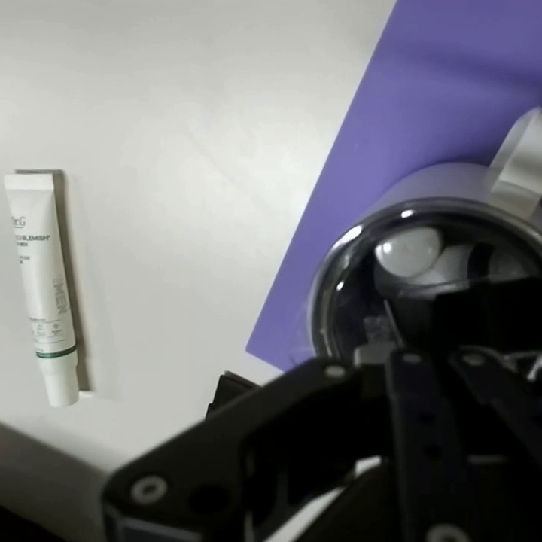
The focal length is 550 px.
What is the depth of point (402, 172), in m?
0.259
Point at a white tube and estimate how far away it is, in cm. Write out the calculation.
Position in the image: (30, 187)
Edge pixels: (28, 174), (60, 406)
Size in pixels = √((60 − 28)² + (406 − 174)²) = 234 px
Real size ≈ 14.3 cm
Distance from the camera = focal length × real size / size in pixels = 550 × 14.3 / 234 = 33.6 cm
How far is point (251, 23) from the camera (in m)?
0.260
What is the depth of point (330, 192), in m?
0.272
